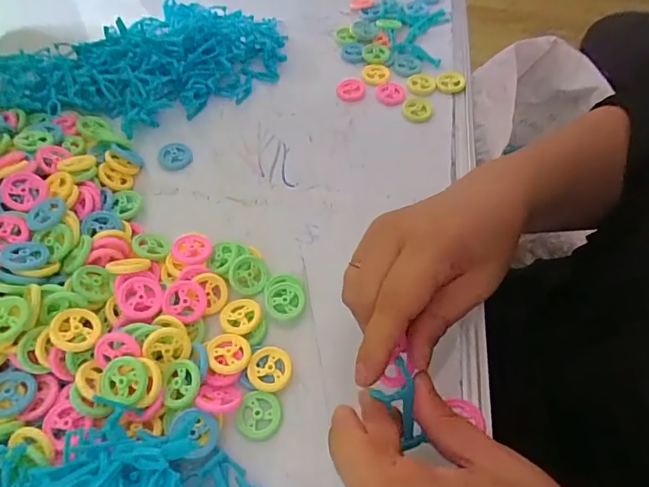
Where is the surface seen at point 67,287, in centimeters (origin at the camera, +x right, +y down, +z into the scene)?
(-17.7, 3.1, 31.1)

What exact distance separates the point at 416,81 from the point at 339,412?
37.9 centimetres

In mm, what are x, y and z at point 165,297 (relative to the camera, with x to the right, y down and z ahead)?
(-111, 38, 316)

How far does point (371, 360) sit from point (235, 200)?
0.696 ft

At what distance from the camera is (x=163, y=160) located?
0.413 m

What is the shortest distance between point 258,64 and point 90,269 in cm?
28.2

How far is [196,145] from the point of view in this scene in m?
0.427

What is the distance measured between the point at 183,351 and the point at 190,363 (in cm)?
1.3

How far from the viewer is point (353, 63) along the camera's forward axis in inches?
19.56

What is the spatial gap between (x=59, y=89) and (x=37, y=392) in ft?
0.950

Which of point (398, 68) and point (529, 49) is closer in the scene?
point (398, 68)

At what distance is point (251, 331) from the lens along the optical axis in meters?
0.319

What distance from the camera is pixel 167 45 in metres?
0.453

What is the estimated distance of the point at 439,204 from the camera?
280 millimetres

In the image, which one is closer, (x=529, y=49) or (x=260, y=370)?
(x=260, y=370)

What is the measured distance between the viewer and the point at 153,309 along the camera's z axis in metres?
0.314

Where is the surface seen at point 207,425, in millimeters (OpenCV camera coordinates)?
(-73, 114, 283)

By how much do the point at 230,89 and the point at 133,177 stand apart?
138 mm

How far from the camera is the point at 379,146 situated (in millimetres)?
441

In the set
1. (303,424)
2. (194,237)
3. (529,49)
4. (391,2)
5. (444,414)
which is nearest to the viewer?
(444,414)

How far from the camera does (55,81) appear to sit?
0.432 metres

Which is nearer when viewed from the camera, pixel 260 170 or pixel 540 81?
pixel 260 170

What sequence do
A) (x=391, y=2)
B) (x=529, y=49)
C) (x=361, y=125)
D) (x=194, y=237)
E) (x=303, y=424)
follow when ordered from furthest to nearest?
1. (x=529, y=49)
2. (x=391, y=2)
3. (x=361, y=125)
4. (x=194, y=237)
5. (x=303, y=424)
